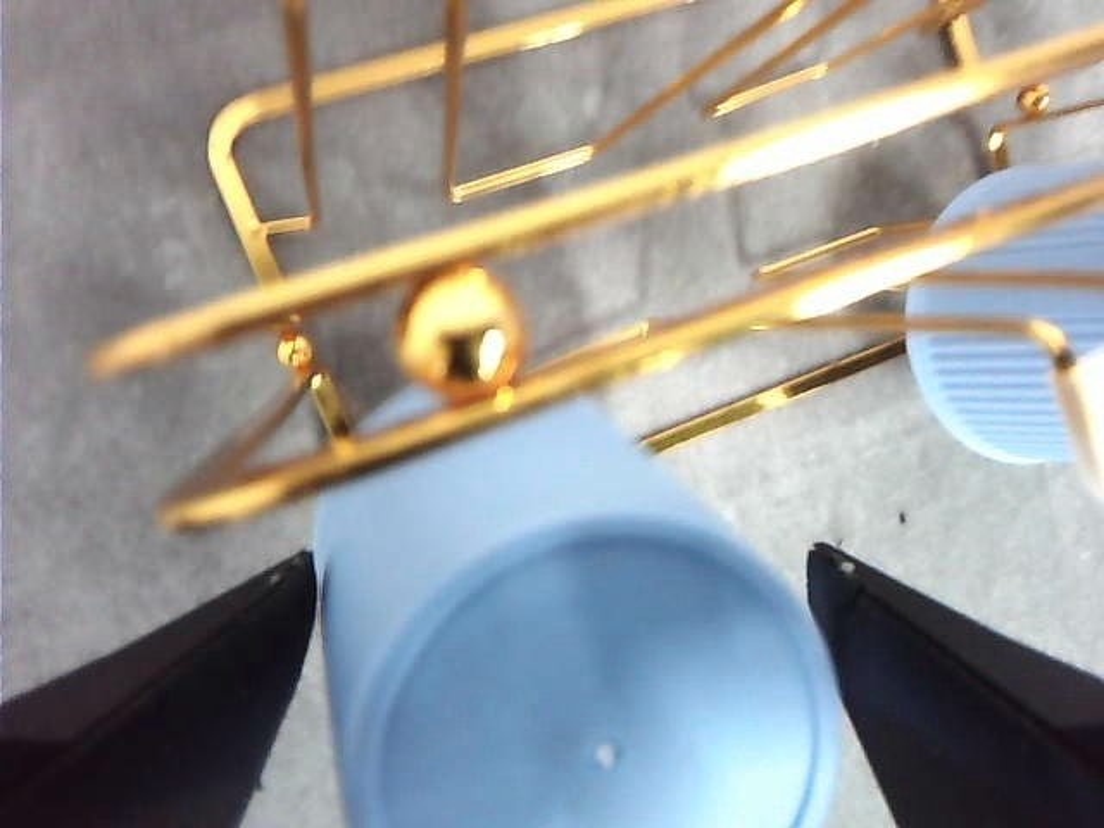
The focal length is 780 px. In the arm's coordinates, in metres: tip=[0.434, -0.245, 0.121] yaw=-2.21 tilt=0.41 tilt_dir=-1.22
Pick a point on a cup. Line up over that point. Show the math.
Cup: pixel (570, 673)
Going straight down, the gripper lands at: (564, 573)
Gap right in the picture ≈ -0.008 m
Gap up in the picture ≈ -0.004 m
Picture right, in the arm's axes = (cos(yaw), sin(yaw)) = (cos(-2.21), sin(-2.21)) = (-0.597, -0.803)
Picture up, in the arm's axes = (-sin(yaw), cos(yaw)) = (0.803, -0.597)
Move = gap right × picture right + gap up × picture up = -0.008 × (-0.597, -0.803) + (-0.004) × (0.803, -0.597) = (0.002, 0.009) m
Target = tip + move = (0.434, -0.245) + (0.002, 0.009) = (0.436, -0.236) m
Length of the move = √(0.002² + 0.009²) = 0.009 m
Lined up before the move (within 0.02 m)? 0.009 < 0.02, so yes
